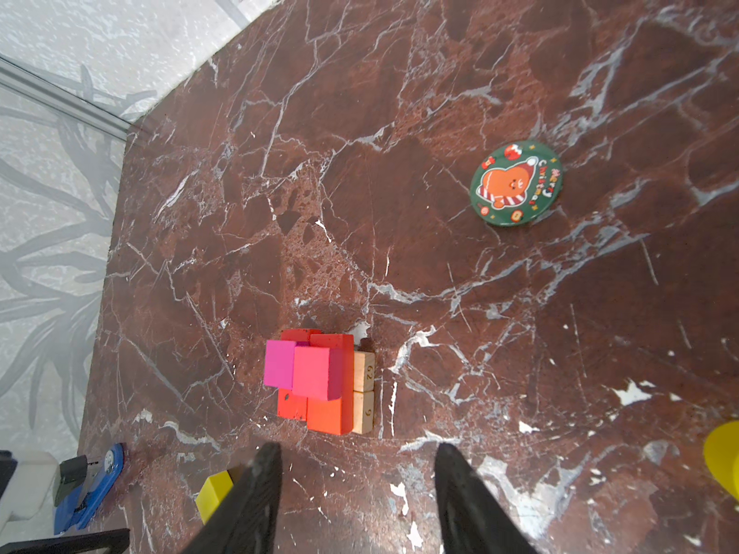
[INFO] d(the blue stapler at (90,489), the point at (115,356)): 0.168 m.
[INFO] distance from camera to the blue stapler at (90,489): 0.407 m.
[INFO] closer to camera (the point at (675,42) vs the point at (191,25)): The point at (675,42).
[INFO] distance from the point at (325,35) to the point at (476,67): 0.174 m.
[INFO] the point at (544,334) z distance from camera: 0.176 m.
[INFO] depth at the point at (325,35): 0.313 m.
[INFO] the point at (283,103) behind the point at (476,67) (depth): 0.111 m.
